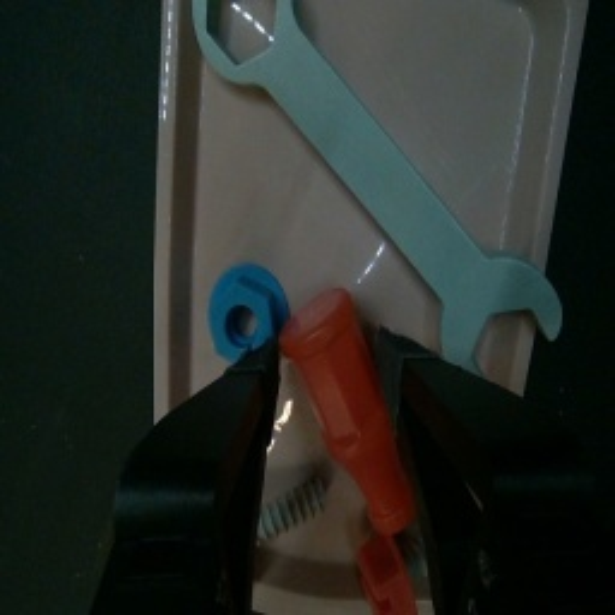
Question: Depth to the tray @ 217,145, please. Measure in centimeters. Tell me briefly.
Answer: Close to 11.6 cm.

Question: From the camera's point of view, is the spot at pixel 246,299 more than 5 cm away?
Answer: Yes

Question: How much distance separates the camera from the spot at pixel 85,169? Measure in centimeters. Tell me briefly.
Answer: Maybe 12.6 cm.

Question: Depth of the spot at pixel 253,231 from the viewer? Measure in centimeters. Tell me briefly.
Answer: Looks like 12.0 cm.

Question: Is the spot at pixel 229,301 nearer than 5 cm to the camera or not?
Answer: No

